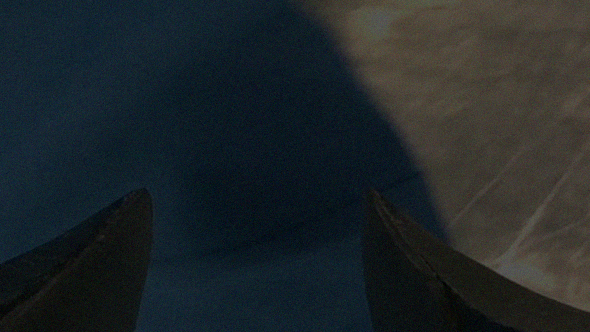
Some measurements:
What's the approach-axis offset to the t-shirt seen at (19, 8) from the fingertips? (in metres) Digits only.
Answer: 0.039
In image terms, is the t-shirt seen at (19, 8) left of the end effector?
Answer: Yep.
